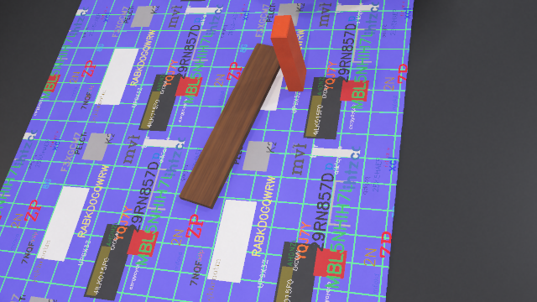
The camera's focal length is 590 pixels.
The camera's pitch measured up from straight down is 32 deg.
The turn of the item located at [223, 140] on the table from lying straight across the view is 67 deg.
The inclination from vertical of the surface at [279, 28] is 90 deg.
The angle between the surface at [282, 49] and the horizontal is 90 deg.
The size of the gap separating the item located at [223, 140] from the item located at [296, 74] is 0.012 m.
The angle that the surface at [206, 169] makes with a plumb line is 90 deg.
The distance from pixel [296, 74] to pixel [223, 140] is 0.084 m.
